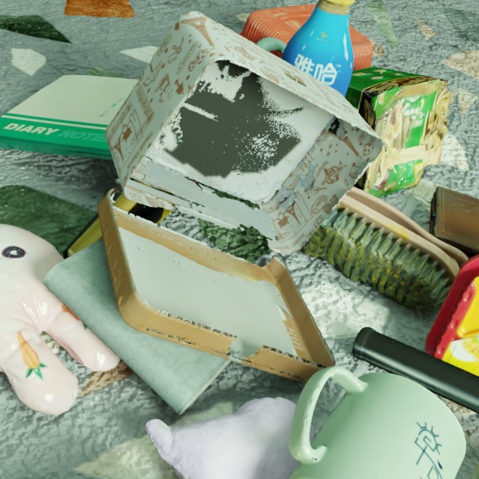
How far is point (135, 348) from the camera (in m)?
0.516
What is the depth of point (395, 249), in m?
0.620
